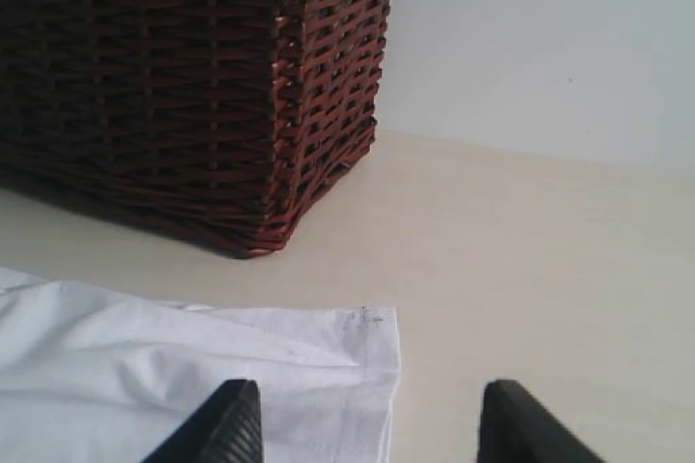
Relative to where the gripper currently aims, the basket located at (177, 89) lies 0.114 meters to the left and 0.017 meters up.
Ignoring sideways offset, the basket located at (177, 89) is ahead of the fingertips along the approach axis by 0.318 meters.
